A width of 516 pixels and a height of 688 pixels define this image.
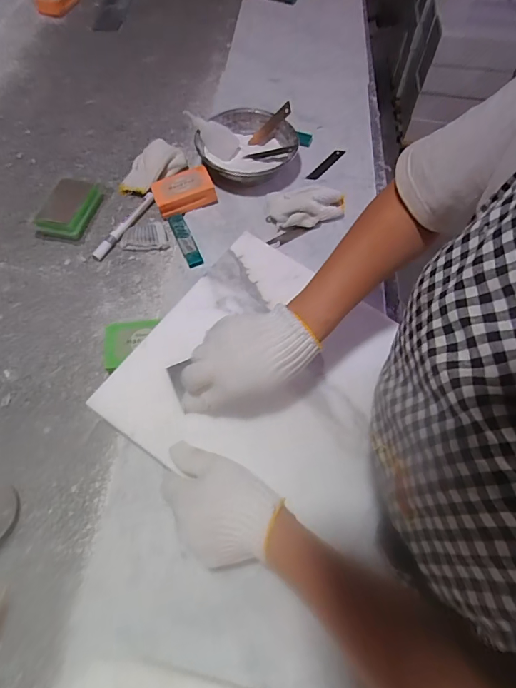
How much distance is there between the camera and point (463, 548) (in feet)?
0.729

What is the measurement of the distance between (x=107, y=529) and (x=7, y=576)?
0.099 m

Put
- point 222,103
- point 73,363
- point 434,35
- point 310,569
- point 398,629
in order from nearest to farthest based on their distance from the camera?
point 398,629 → point 310,569 → point 73,363 → point 222,103 → point 434,35

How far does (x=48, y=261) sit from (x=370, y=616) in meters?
0.567

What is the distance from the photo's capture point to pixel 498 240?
22.6 centimetres

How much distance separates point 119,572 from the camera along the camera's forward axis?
1.340ft

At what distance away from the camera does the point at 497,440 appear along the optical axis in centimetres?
19.9

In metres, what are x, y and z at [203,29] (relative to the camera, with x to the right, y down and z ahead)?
(-0.128, -0.732, 0.865)

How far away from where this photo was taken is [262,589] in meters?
0.407

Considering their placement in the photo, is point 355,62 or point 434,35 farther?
point 434,35

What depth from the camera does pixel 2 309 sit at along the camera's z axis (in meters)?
0.540

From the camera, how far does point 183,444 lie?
418 millimetres

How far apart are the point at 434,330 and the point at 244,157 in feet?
1.688

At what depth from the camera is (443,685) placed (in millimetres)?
270

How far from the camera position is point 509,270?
217 mm

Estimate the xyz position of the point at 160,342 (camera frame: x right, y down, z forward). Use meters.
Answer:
(-0.113, -0.003, 0.470)

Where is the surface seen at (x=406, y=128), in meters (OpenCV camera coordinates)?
(0.649, -0.945, 1.678)

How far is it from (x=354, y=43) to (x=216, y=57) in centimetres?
31.5

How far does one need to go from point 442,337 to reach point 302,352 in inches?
6.55

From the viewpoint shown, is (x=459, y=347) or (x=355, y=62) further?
(x=355, y=62)

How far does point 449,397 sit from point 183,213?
50.5 cm

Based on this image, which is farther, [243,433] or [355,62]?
[355,62]

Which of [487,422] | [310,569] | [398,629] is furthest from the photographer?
[310,569]
